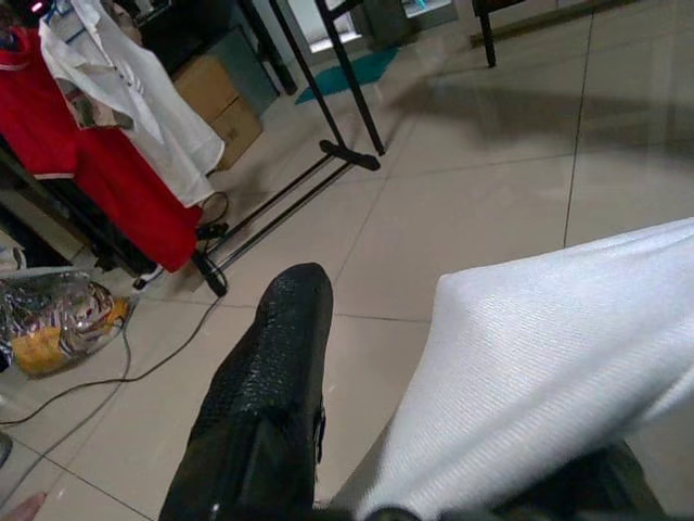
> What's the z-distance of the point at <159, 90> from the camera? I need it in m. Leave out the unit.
1.23
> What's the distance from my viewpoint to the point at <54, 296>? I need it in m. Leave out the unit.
1.42
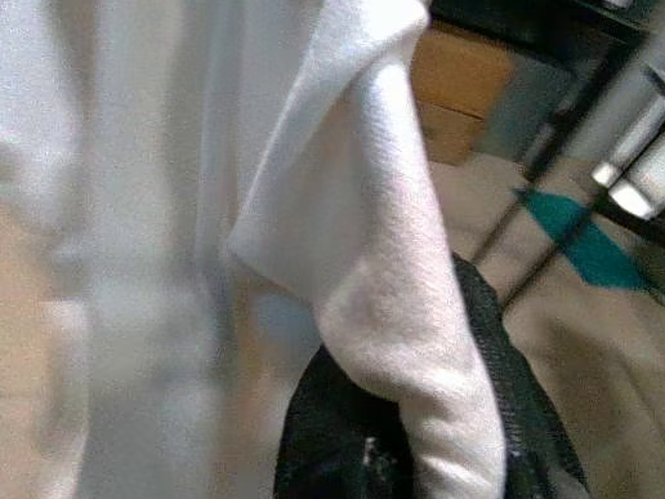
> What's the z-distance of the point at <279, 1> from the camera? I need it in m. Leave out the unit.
0.08
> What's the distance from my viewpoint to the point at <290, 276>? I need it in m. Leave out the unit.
0.07
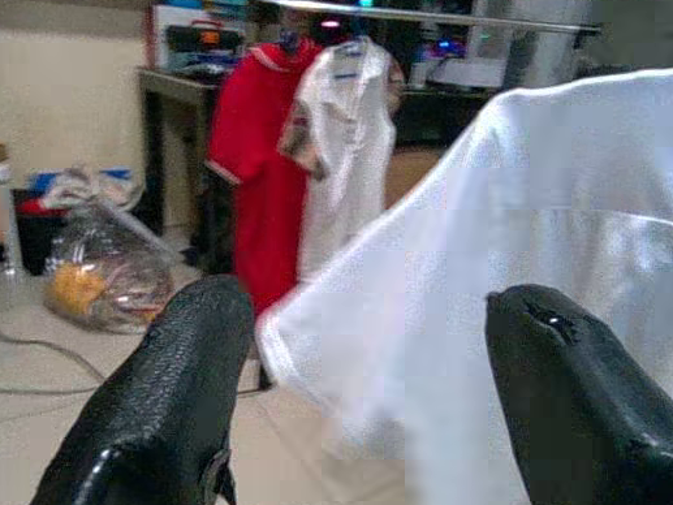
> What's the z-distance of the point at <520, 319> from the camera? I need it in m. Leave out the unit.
0.09
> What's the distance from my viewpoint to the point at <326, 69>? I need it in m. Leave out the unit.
1.11
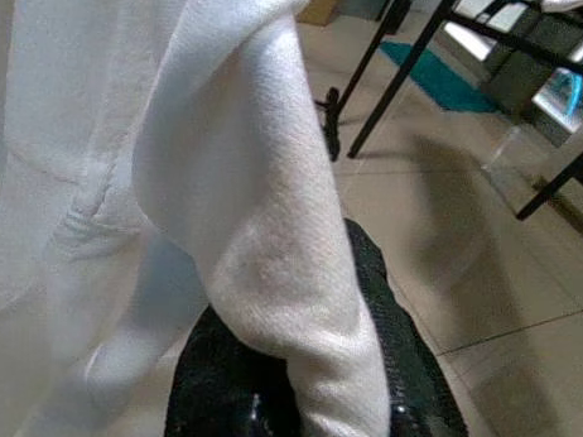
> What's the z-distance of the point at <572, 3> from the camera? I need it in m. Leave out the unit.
0.63
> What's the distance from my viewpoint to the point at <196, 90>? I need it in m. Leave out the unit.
0.06
